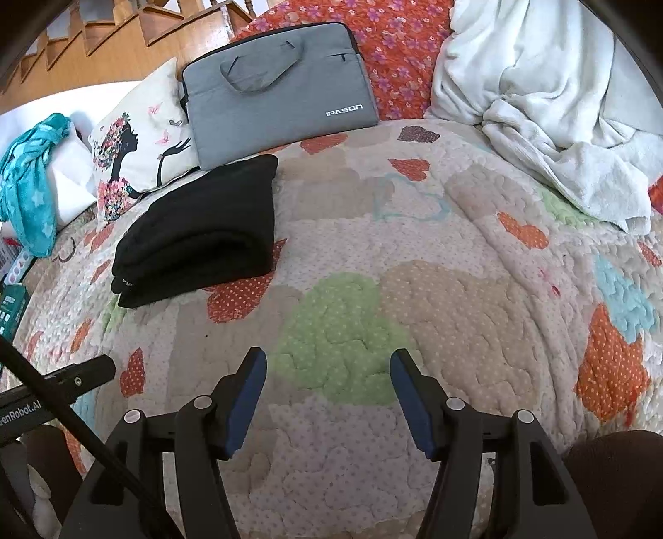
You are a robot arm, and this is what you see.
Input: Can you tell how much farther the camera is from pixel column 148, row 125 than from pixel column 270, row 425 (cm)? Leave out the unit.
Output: 26.8
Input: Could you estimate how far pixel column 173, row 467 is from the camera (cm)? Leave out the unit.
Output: 10.6
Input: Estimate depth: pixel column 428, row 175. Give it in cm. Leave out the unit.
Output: 27.5
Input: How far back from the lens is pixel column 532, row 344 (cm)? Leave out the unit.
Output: 11.7
